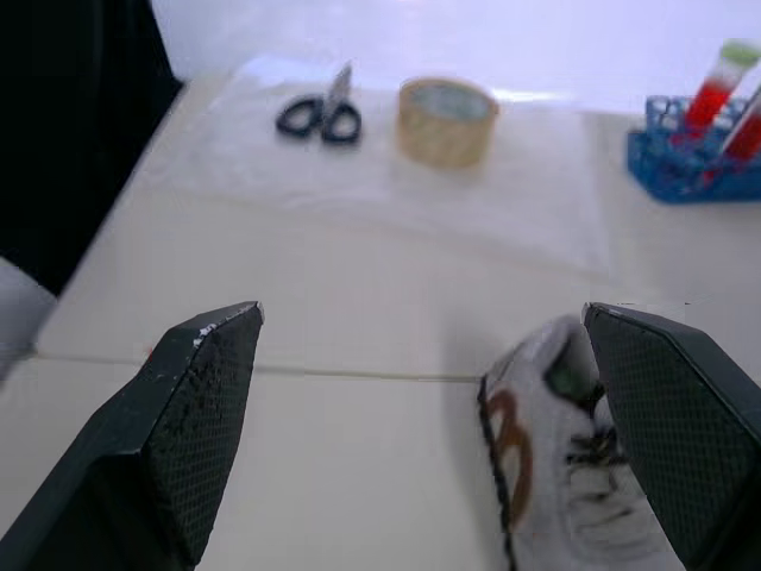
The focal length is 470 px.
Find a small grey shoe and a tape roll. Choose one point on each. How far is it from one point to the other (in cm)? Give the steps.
Small grey shoe: pixel (553, 452), depth ≈ 20.1 cm
Tape roll: pixel (446, 119), depth ≈ 40.3 cm
Gap across the image ≈ 21.5 cm
Depth gap = 40.3 - 20.1 = 20.2 cm
Distance = √(gap across the image² + depth gap²) = √(21.5² + 20.2²) = 29.5 cm
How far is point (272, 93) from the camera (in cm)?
47.9
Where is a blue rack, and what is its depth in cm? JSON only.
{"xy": [696, 173], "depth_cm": 41.9}
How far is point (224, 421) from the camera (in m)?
0.078
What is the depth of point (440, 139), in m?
0.411
